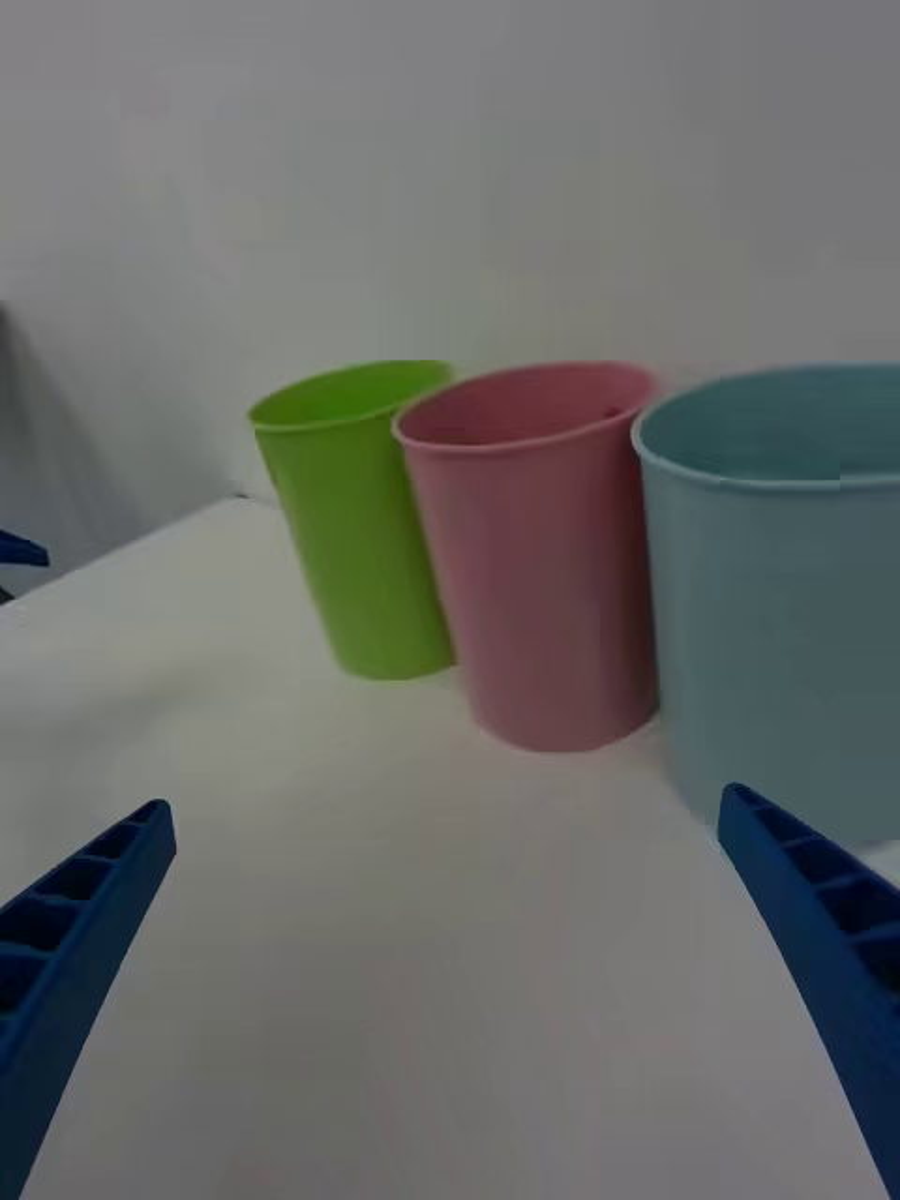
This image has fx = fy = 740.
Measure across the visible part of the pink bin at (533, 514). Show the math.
Physical size: about 26.4 cm
Opposite edges: (523, 368), (526, 747)
Size in pixels = sqrt((526 - 523)^2 + (747 - 368)^2) = 379 px
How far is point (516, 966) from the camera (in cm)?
37.5
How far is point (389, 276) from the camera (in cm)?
67.2
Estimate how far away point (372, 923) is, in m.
0.414
